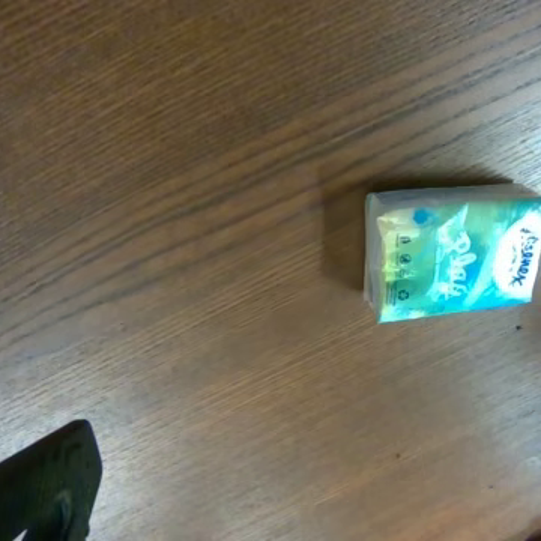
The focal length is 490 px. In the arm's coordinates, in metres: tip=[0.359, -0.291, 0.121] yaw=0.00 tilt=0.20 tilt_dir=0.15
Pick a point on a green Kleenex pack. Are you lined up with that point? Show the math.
Green Kleenex pack: at (453, 238)
Where the gripper would land: (266, 228)
Offset right in the picture: about 0.073 m
Offset up in the picture: about 0.002 m
Picture right, in the arm's axes = (cos(yaw), sin(yaw)) = (cos(0.00), sin(0.00)) = (1.000, 0.000)
Picture up, in the arm's axes = (-sin(yaw), cos(yaw)) = (0.000, 1.000)
Move = offset right * picture right + offset up * picture up = 0.073 * (1.000, 0.000) + 0.002 * (0.000, 1.000) = (0.073, 0.002) m
Target = tip + move = (0.359, -0.291) + (0.073, 0.002) = (0.432, -0.289) m
Length of the move = sqrt(0.073^2 + 0.002^2) = 0.073 m
Lined up (within 0.02 m)? 0.073 >= 0.02, so no
